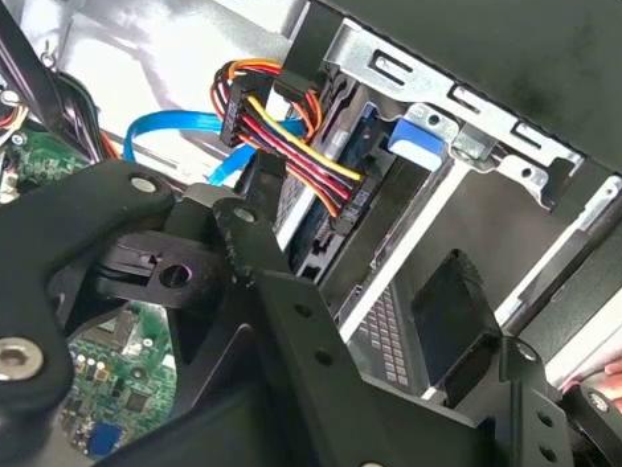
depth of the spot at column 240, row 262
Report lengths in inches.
Its depth is about 4.0 inches.
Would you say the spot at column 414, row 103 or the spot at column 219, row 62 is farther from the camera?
The spot at column 219, row 62 sits farther back.
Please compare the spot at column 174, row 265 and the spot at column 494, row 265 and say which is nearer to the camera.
The spot at column 174, row 265 is nearer the lens.
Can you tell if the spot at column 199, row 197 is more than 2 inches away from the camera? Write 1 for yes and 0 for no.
1
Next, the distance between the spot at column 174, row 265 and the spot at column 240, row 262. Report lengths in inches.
Just about 0.5 inches.
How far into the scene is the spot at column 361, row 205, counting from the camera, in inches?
Roughly 6.7 inches from the viewpoint.
